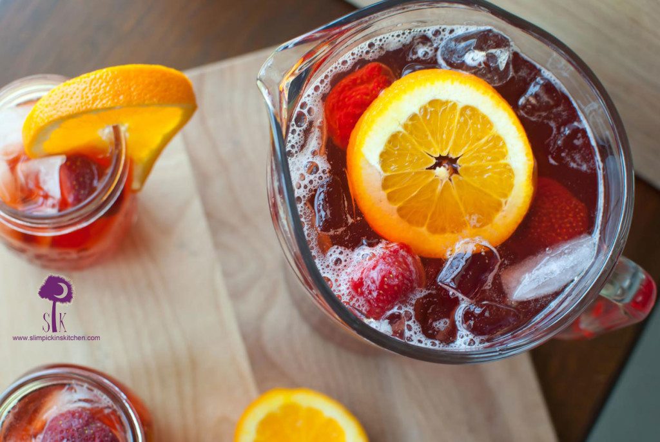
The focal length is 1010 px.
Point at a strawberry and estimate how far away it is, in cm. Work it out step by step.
Position in the image: (354, 100)
Endpoints: (329, 134), (380, 63)
Size in the image = sqrt((380 - 329)^2 + (134 - 63)^2) = 87 px
Actual size ≈ 3.5 cm
Distance from the camera = focal length * actual size / size in the image = 1010 * 3.5 / 87 = 40.6 cm
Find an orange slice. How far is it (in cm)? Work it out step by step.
Position in the image: (440, 162)
Endpoints: (358, 121), (528, 206)
Size in the image = sqrt((528 - 358)^2 + (206 - 121)^2) = 190 px
Actual size ≈ 7.4 cm
Distance from the camera = focal length * actual size / size in the image = 1010 * 7.4 / 190 = 39.3 cm
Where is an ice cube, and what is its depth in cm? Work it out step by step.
Position in the image: (549, 270)
Endpoints: (504, 291), (597, 244)
Size in the image = sqrt((597 - 504)^2 + (291 - 244)^2) = 104 px
Actual size ≈ 4.1 cm
Distance from the camera = focal length * actual size / size in the image = 1010 * 4.1 / 104 = 39.8 cm
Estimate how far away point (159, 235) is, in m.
0.476
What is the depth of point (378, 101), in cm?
39.4
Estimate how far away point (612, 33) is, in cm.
44.4
